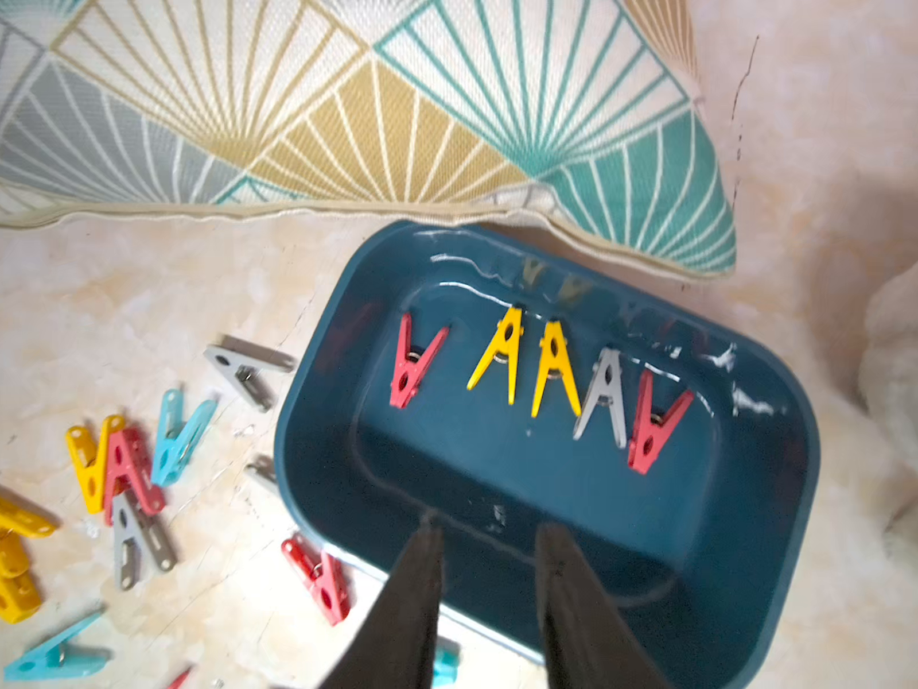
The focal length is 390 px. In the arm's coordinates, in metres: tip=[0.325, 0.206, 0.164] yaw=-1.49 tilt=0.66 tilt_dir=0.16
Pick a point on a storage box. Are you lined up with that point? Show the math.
Storage box: at (736, 537)
Spot straight below the gripper: (500, 475)
Gap right in the image ≈ 0.123 m
Gap up in the image ≈ -0.024 m
Image right, in the arm's axes = (cos(yaw), sin(yaw)) = (cos(-1.49), sin(-1.49)) = (0.081, -0.997)
Image up, in the arm's axes = (-sin(yaw), cos(yaw)) = (0.997, 0.081)
Move = gap right · image right + gap up · image up = 0.123 · (0.081, -0.997) + (-0.024) · (0.997, 0.081) = (-0.014, -0.125) m
New position = tip + move = (0.325, 0.206) + (-0.014, -0.125) = (0.311, 0.081) m
Length of the move = √((-0.014)² + (-0.125)²) = 0.126 m
Lined up (within 0.02 m)? 0.126 ≥ 0.02, so no
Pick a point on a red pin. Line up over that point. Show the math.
Red pin: at (318, 579)
Spot straight below the gripper: (500, 475)
Gap right in the image ≈ -0.111 m
Gap up in the image ≈ -0.057 m
Image right, in the arm's axes = (cos(yaw), sin(yaw)) = (cos(-1.49), sin(-1.49)) = (0.081, -0.997)
Image up, in the arm's axes = (-sin(yaw), cos(yaw)) = (0.997, 0.081)
Move = gap right · image right + gap up · image up = -0.111 · (0.081, -0.997) + (-0.057) · (0.997, 0.081) = (-0.066, 0.106) m
New position = tip + move = (0.325, 0.206) + (-0.066, 0.106) = (0.259, 0.312) m
Length of the move = √((-0.066)² + 0.106²) = 0.125 m
Lined up before the move (within 0.02 m)? 0.125 ≥ 0.02, so no
